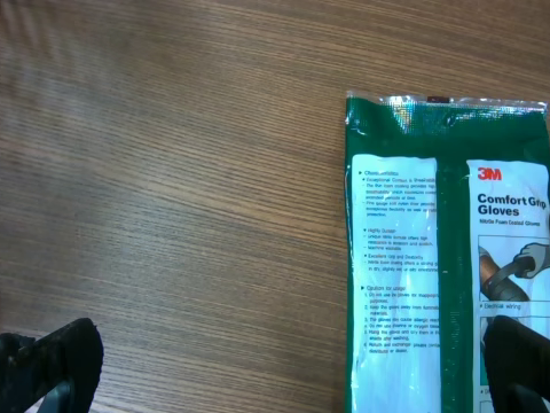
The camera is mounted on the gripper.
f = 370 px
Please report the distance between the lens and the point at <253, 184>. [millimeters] It's roughly 238 mm from the lens.
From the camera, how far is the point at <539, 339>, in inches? I'd estimate 3.0 in.
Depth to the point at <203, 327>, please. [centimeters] It's roughly 22.7 cm from the lens.
